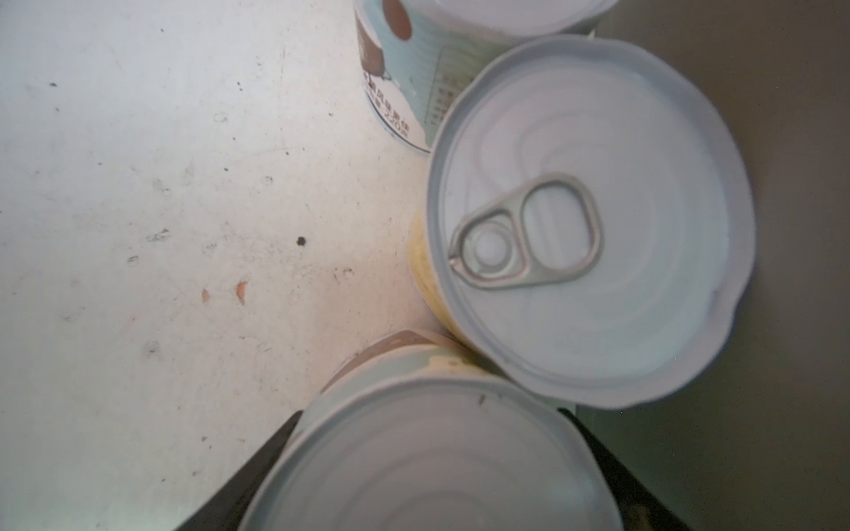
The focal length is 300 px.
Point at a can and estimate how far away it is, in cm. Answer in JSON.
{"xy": [582, 240], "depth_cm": 6.5}
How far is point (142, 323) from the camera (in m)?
0.11
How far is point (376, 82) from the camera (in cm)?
10.7
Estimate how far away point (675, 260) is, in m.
0.07
